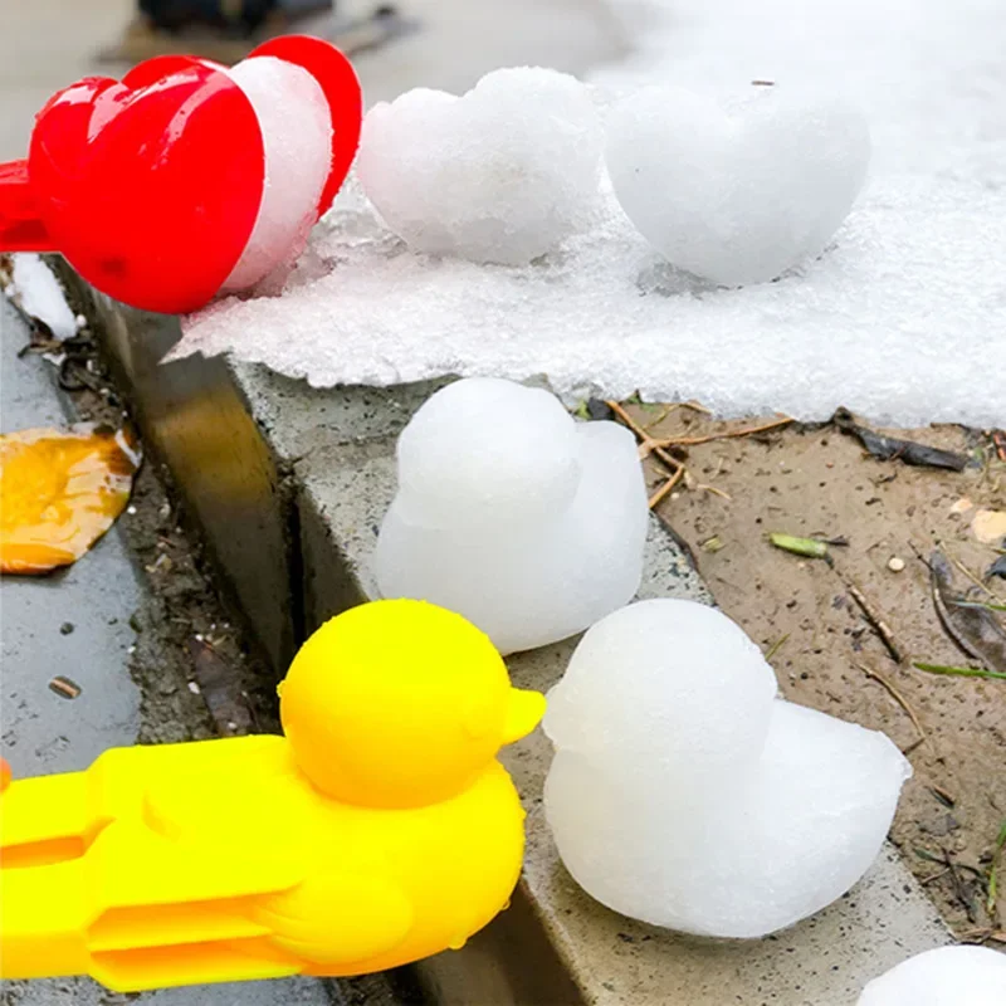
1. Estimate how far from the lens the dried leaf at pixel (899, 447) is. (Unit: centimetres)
48.6cm
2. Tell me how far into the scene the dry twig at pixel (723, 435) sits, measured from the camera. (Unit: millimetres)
494mm
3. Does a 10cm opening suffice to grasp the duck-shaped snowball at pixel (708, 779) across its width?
Yes
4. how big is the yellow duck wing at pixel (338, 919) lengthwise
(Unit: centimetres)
2.4cm
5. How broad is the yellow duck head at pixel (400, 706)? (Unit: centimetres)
4.0cm
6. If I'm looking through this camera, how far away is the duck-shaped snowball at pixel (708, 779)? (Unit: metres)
0.307m
